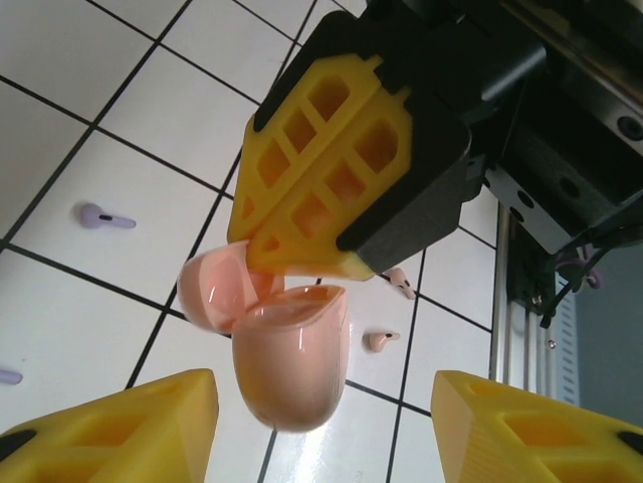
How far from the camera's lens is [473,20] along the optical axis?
8.2 cm

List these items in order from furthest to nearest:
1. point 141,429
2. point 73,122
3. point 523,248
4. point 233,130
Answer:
point 523,248 > point 233,130 > point 73,122 > point 141,429

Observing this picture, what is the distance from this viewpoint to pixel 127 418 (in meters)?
0.07

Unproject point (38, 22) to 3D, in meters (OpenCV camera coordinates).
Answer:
(-0.204, -0.160, 0.286)

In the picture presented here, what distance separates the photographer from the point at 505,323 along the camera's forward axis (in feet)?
1.36

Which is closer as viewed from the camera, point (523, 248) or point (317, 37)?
point (317, 37)

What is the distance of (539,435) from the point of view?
71 mm

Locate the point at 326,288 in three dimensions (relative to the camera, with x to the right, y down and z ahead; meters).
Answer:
(0.002, 0.014, 0.124)

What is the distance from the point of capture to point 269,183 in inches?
4.35

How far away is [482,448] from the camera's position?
6.8 cm

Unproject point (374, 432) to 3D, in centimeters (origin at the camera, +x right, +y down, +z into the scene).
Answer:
(4.2, 14.6, 30.6)

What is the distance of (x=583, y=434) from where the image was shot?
6.5cm

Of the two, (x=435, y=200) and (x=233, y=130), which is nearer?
(x=435, y=200)

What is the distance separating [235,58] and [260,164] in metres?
0.30

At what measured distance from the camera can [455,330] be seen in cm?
38.2

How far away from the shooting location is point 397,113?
0.291 feet

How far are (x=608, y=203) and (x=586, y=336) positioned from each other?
488 millimetres

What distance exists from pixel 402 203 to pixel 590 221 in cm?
5.5

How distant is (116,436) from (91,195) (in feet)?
0.78

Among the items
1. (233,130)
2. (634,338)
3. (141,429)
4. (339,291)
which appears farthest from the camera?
(634,338)

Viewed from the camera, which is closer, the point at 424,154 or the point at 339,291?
the point at 424,154
